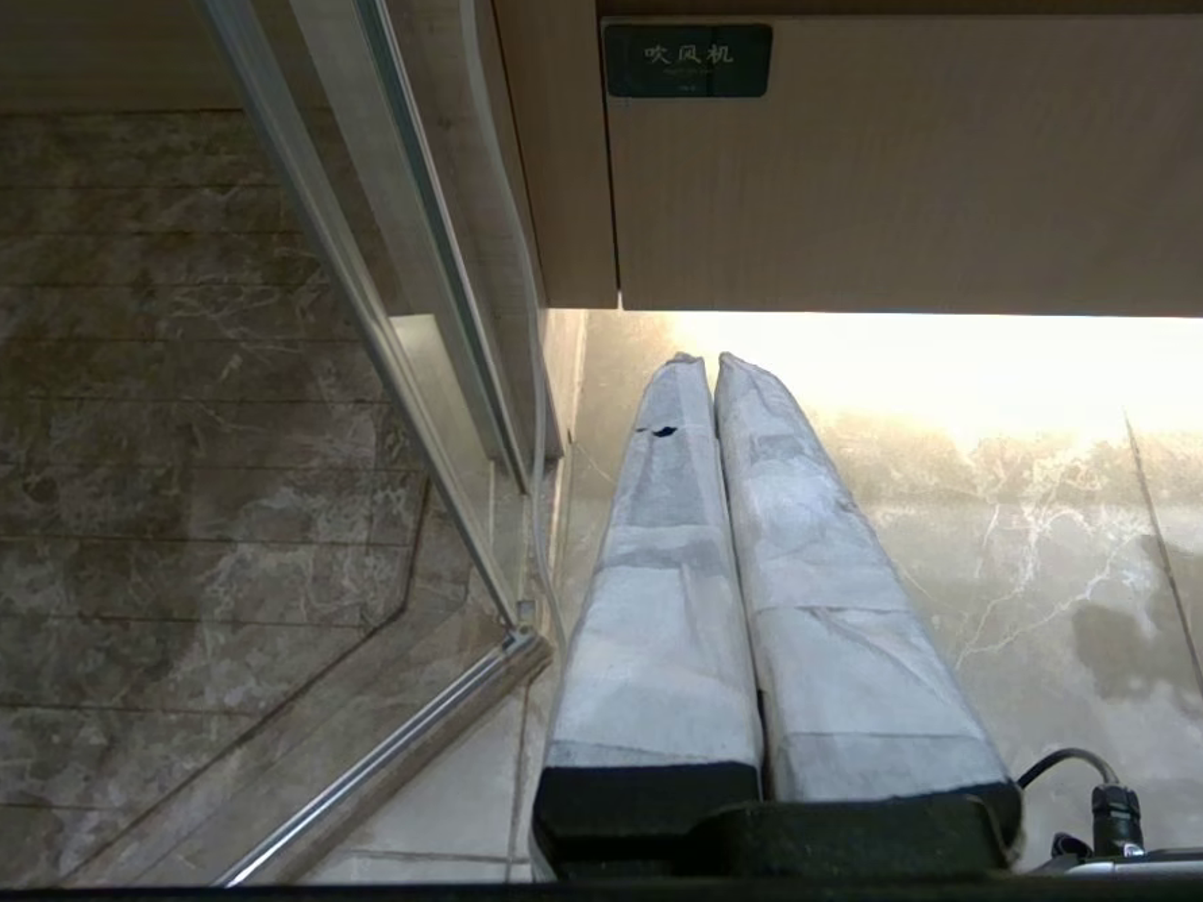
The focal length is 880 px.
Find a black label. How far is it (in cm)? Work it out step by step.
Position in the image: (687, 58)
Endpoints: (604, 60), (770, 60)
Size in the image = 770 - 604 = 166 px
Actual size ≈ 9.5 cm
Distance = focal length × actual size / size in the image = 880 × 9.5 / 166 = 50.4 cm
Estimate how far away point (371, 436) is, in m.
0.841
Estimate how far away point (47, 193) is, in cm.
102.8
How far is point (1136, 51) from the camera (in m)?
0.498
